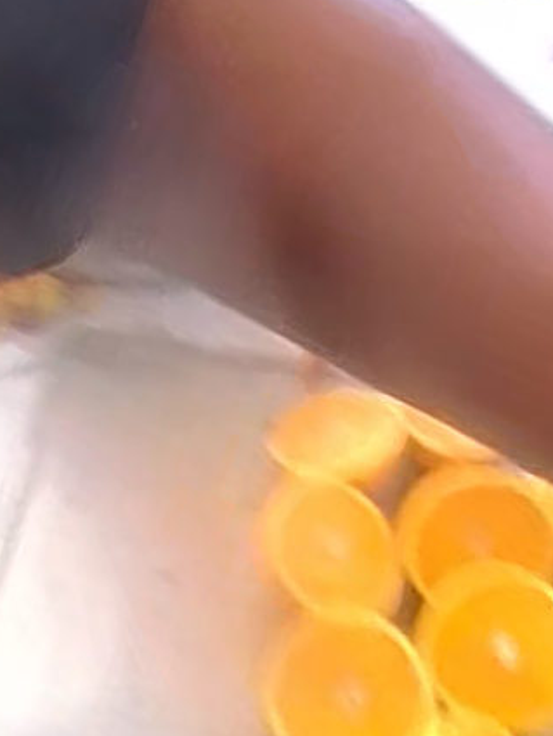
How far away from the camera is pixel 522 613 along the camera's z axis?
1.964 ft

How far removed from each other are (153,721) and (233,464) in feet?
0.498

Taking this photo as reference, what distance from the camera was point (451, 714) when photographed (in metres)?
0.568

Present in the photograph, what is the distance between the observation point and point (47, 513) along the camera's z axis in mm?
662

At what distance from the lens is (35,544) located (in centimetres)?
64.9

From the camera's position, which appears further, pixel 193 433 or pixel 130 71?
pixel 193 433

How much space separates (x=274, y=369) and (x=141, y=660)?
207mm

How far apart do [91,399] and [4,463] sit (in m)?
0.064

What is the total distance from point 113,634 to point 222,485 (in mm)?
103

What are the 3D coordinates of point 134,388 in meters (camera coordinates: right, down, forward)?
(-0.083, 0.012, 0.727)

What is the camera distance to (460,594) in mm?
613

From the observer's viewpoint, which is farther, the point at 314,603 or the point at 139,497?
the point at 139,497

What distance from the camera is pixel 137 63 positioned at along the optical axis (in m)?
0.265

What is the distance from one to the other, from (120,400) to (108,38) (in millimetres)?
468

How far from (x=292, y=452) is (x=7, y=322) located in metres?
0.199

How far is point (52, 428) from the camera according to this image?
702 millimetres

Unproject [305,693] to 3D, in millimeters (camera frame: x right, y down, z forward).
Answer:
(13, 147, 569)

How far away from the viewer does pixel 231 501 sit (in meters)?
0.662

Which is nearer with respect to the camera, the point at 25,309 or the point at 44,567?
the point at 44,567

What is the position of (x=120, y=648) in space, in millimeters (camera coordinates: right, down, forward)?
(-75, 135, 606)

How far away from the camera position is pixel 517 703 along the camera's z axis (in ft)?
1.943

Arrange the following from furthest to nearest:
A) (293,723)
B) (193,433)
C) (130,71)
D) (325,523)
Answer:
(193,433) → (325,523) → (293,723) → (130,71)

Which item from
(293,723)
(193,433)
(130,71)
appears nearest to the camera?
(130,71)
